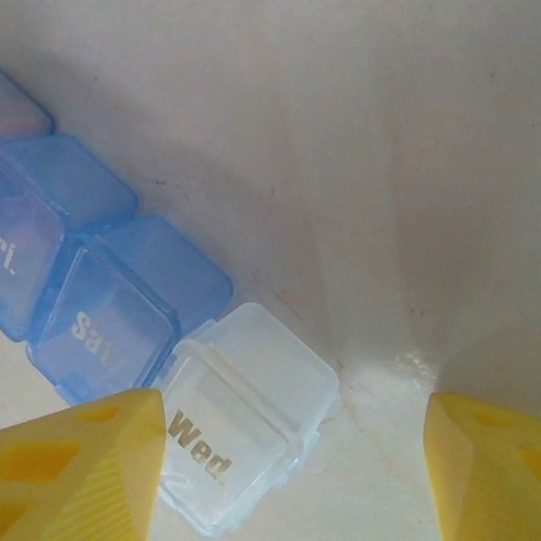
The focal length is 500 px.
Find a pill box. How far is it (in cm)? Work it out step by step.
Pixel: (247, 393)
Opposite edges: (172, 364), (289, 472)
Span in pixels = sqrt((289 - 172)^2 + (472 - 364)^2) = 159 px
Real span: about 2.8 cm
Depth = focal length * real span / span in pixels = 500 * 2.8 / 159 = 8.8 cm
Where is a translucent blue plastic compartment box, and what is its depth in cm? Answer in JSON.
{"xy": [29, 194], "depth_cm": 9.5}
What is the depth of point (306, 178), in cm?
9.2
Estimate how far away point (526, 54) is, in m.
0.07
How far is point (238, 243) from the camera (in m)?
0.10
